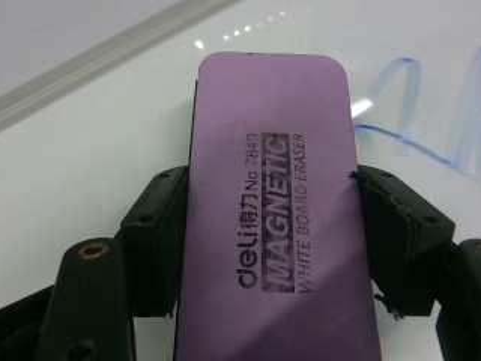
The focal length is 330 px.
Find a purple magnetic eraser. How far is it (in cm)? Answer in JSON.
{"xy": [277, 301], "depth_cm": 7.5}
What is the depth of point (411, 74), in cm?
13.8
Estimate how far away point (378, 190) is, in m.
0.078
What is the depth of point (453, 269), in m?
0.063
